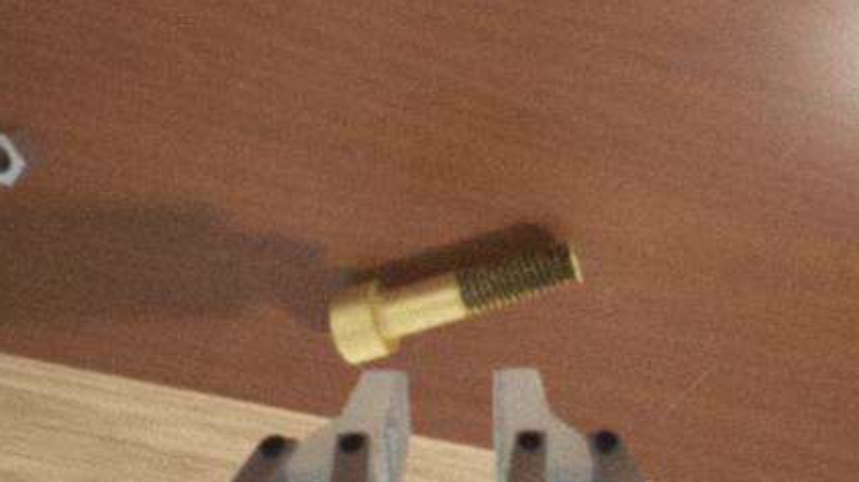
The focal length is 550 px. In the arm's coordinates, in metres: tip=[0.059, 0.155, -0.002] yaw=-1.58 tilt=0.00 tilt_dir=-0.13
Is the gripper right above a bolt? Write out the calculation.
Bolt: pixel (441, 299)
Going straight down, the gripper lands at: (460, 305)
Error right in the picture ≈ -0.005 m
Error up in the picture ≈ 0.002 m
Picture right, in the arm's axes = (cos(yaw), sin(yaw)) = (cos(-1.58), sin(-1.58)) = (-0.009, -1.000)
Picture up, in the arm's axes = (-sin(yaw), cos(yaw)) = (1.000, -0.009)
Move = error right · picture right + error up · picture up = -0.005 · (-0.009, -1.000) + 0.002 · (1.000, -0.009) = (0.002, 0.005) m
New position = tip + move = (0.059, 0.155) + (0.002, 0.005) = (0.061, 0.160) m
Length of the move = √(0.002² + 0.005²) = 0.005 m
Lined up (within 0.02 m)? 0.005 < 0.02, so yes
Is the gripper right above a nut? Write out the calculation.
Nut: pixel (19, 150)
Going straight down, the gripper lands at: (460, 305)
Error right in the picture ≈ -0.132 m
Error up in the picture ≈ 0.048 m
Picture right, in the arm's axes = (cos(yaw), sin(yaw)) = (cos(-1.58), sin(-1.58)) = (-0.009, -1.000)
Picture up, in the arm's axes = (-sin(yaw), cos(yaw)) = (1.000, -0.009)
Move = error right · picture right + error up · picture up = -0.132 · (-0.009, -1.000) + 0.048 · (1.000, -0.009) = (0.049, 0.132) m
New position = tip + move = (0.059, 0.155) + (0.049, 0.132) = (0.108, 0.287) m
Length of the move = √(0.049² + 0.132²) = 0.141 m
Lined up (within 0.02 m)? 0.141 ≥ 0.02, so no
